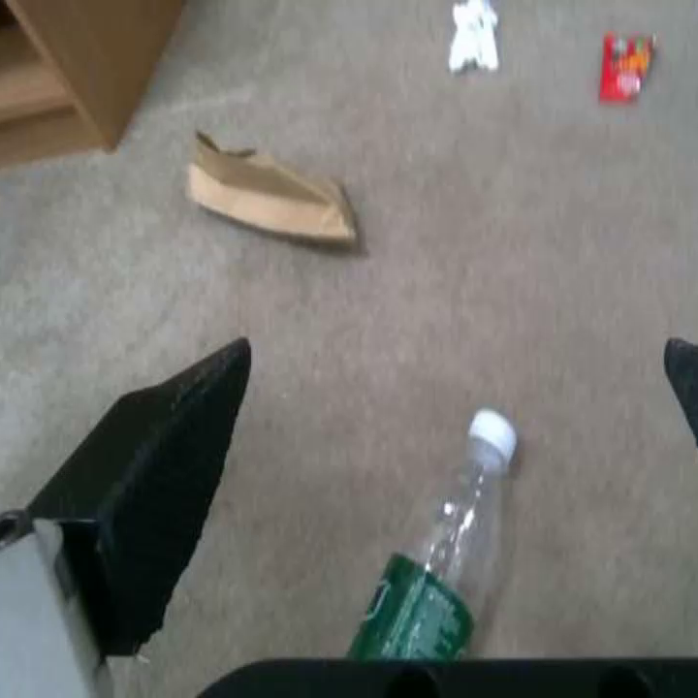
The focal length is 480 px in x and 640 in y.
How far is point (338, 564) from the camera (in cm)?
31.3
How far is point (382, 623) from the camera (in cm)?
26.6
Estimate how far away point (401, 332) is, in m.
0.386
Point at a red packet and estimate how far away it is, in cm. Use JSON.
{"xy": [624, 68], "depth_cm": 48.0}
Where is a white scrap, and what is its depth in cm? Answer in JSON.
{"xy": [473, 33], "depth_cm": 57.3}
